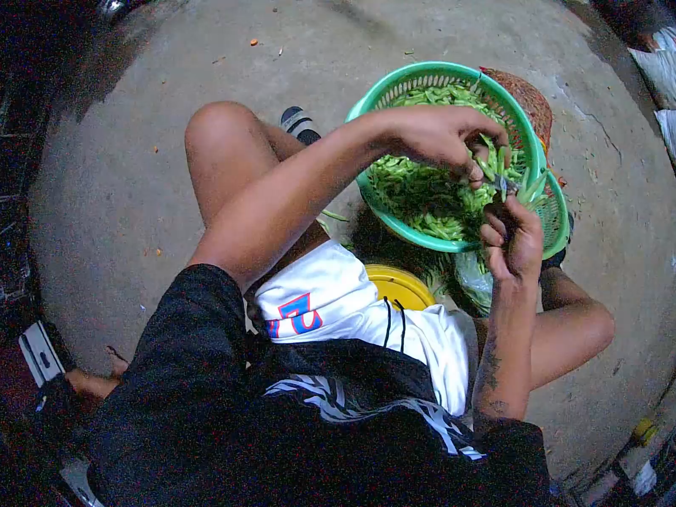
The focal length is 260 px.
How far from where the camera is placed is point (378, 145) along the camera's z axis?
226 millimetres

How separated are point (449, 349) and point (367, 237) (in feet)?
1.561

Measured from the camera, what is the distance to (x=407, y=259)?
2.596ft

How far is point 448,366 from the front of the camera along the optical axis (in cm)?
37.4

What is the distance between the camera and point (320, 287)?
375mm

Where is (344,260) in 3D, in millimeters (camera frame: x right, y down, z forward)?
(10, 11, 433)

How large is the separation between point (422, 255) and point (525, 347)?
1.729 ft

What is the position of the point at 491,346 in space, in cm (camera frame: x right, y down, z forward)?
(21.1, 12.9, 29.9)

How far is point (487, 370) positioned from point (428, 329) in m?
0.143

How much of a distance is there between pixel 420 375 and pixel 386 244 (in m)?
0.491

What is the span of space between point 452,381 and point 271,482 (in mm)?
339

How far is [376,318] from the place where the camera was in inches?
15.87

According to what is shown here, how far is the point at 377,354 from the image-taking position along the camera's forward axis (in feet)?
1.198

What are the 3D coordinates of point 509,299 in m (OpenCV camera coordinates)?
(0.210, 0.057, 0.265)

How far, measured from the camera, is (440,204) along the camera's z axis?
1.164 feet

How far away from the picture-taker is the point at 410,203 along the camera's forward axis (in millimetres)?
389

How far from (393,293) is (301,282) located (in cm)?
29.1

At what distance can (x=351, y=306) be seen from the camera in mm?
397
